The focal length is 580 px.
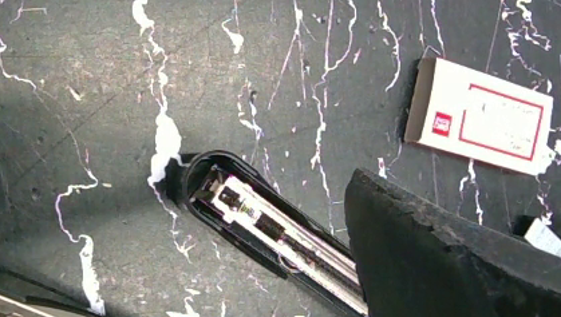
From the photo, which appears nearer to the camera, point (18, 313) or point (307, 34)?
point (18, 313)

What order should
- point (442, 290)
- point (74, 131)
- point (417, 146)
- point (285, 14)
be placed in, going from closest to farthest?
point (442, 290), point (74, 131), point (285, 14), point (417, 146)

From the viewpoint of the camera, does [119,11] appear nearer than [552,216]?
Yes

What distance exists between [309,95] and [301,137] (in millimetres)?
18

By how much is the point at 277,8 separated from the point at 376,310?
14.8 centimetres

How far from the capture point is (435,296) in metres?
0.10

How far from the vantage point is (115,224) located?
0.22m

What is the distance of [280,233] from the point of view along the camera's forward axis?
0.23 m

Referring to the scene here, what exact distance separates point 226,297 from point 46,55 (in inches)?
4.81

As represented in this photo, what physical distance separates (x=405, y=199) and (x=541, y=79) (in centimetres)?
21.7

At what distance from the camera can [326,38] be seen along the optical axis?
10.08 inches

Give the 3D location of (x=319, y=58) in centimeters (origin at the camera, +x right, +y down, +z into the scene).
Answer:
(1.6, -4.4, 25.5)

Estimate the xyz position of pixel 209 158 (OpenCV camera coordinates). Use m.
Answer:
(-0.028, 0.000, 0.226)

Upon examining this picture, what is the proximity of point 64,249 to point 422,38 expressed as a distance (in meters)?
0.18

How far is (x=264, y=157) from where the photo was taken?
247 mm

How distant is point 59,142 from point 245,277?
95 mm

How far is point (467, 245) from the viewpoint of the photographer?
100mm

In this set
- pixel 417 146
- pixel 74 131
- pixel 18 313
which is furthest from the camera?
pixel 417 146

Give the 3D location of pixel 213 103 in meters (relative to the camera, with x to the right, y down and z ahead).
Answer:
(-0.028, -0.023, 0.236)

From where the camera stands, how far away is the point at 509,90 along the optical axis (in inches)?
11.20

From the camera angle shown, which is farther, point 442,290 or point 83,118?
point 83,118

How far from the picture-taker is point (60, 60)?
0.21m

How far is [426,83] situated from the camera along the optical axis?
269 millimetres
